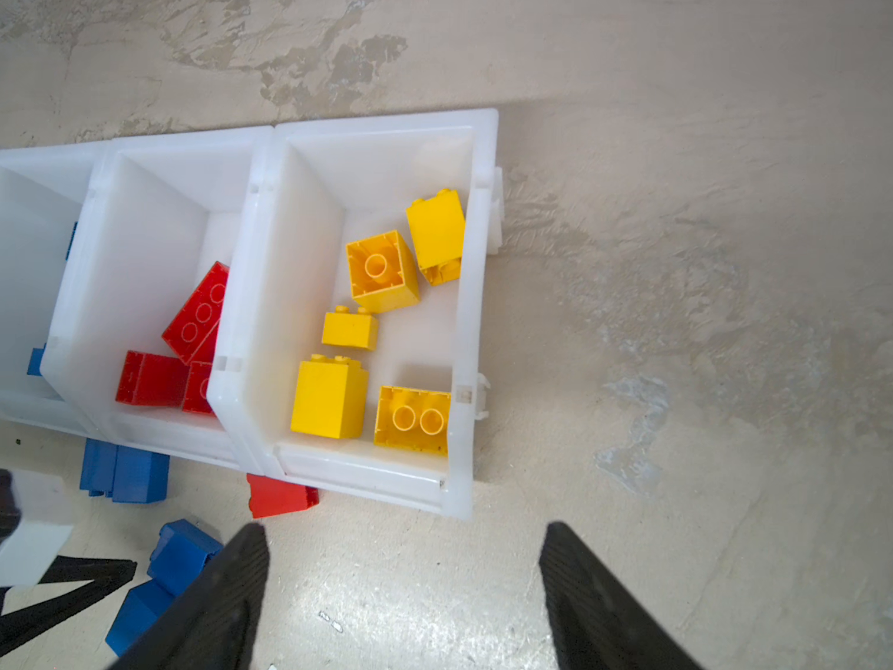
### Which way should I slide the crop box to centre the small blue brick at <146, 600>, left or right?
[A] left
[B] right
[A]

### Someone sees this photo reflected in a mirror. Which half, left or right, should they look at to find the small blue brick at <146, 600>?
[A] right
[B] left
[A]

